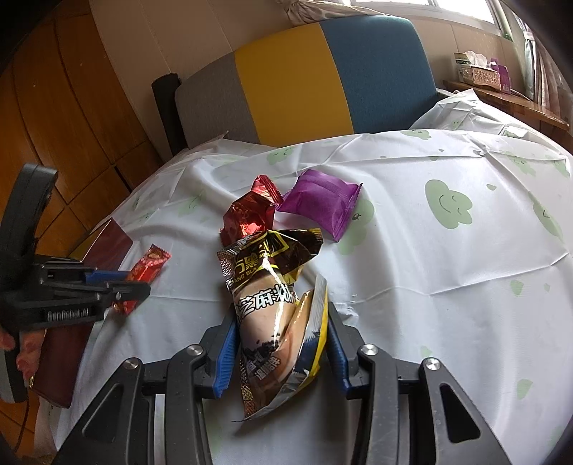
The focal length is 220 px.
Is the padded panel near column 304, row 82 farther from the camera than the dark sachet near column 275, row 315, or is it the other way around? The padded panel
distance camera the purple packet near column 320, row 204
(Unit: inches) 6.3 inches
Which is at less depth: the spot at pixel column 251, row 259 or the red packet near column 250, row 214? The spot at pixel column 251, row 259
